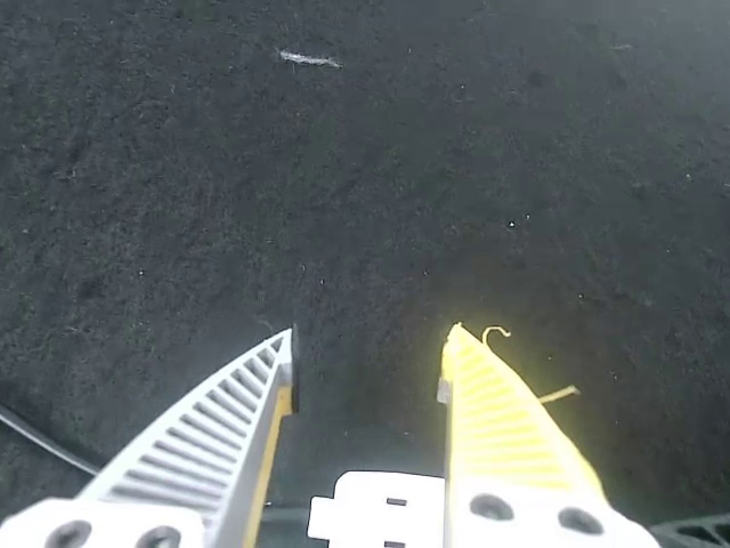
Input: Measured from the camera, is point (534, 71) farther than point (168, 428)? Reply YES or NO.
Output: YES.
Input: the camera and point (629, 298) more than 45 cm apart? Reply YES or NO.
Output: NO.
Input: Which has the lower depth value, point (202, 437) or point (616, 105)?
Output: Point (202, 437).
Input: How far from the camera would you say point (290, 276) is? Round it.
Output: 21 cm.
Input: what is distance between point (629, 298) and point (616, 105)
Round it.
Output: 13 cm.
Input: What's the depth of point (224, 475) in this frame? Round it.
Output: 8 cm.
